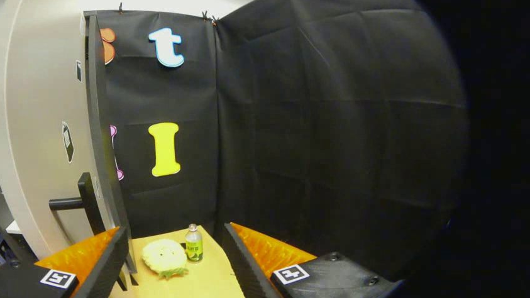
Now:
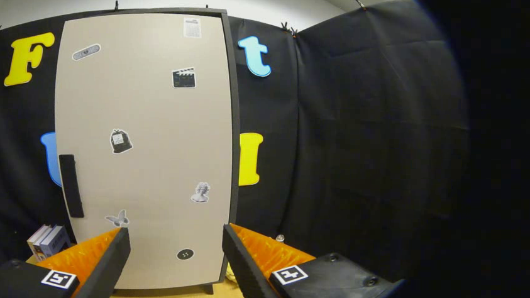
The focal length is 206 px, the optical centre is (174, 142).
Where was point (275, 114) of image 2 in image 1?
[192, 103]
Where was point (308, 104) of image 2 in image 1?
[226, 89]
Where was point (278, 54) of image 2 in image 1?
[195, 43]
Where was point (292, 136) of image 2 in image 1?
[212, 123]
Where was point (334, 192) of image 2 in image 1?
[260, 177]
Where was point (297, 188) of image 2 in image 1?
[224, 175]
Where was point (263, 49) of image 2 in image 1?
[177, 40]
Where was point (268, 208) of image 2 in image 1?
[197, 196]
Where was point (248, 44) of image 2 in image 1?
[159, 36]
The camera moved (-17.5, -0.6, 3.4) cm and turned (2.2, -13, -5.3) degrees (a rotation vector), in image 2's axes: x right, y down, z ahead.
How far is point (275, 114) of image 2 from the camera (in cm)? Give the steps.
Match in image 1: (192, 103)
Lens distortion: too large to triangulate
Estimated depth ~ 90.7 cm
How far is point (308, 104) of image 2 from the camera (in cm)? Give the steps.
Match in image 1: (226, 89)
Lens distortion: too large to triangulate
Estimated depth ~ 85.7 cm
